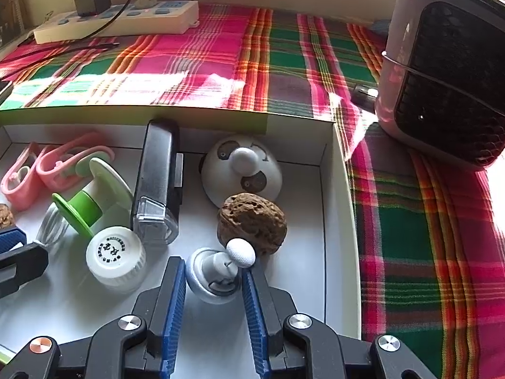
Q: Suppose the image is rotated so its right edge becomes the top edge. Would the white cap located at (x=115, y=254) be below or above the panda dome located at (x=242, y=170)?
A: below
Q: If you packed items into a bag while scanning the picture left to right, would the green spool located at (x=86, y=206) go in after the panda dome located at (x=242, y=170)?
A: no
